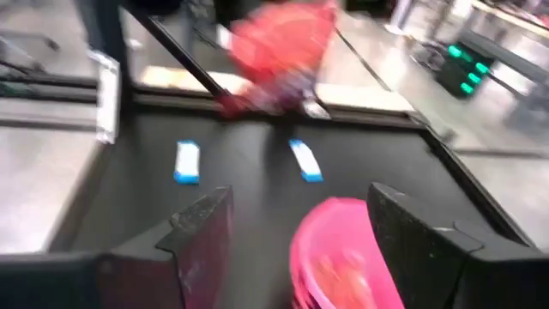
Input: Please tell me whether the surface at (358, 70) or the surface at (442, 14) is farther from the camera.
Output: The surface at (442, 14).
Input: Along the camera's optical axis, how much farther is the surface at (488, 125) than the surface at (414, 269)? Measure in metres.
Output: 2.7 meters.
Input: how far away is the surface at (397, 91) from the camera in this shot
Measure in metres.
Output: 2.9 meters.
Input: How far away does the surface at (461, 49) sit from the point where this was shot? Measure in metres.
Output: 3.1 meters.
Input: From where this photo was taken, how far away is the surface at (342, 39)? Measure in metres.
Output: 3.8 meters.
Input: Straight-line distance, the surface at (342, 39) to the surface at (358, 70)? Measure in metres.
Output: 0.9 meters.
